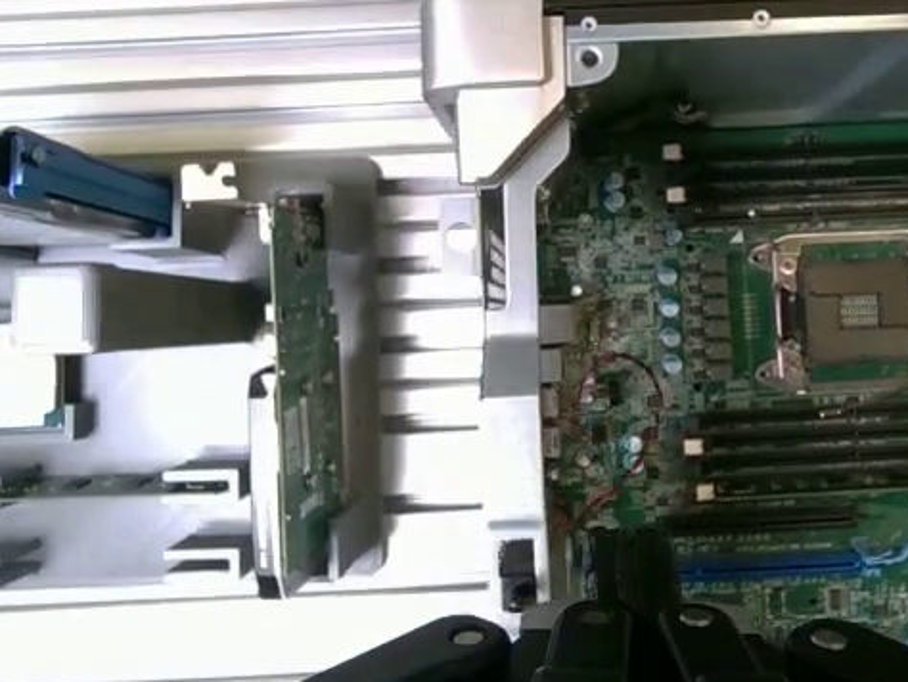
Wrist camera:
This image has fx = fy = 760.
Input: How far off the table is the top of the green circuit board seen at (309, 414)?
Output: 8.1 cm
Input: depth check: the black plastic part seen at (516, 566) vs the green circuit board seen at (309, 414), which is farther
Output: the green circuit board
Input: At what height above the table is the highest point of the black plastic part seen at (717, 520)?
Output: 2.3 cm
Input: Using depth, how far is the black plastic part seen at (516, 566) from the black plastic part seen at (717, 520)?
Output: 17.2 cm
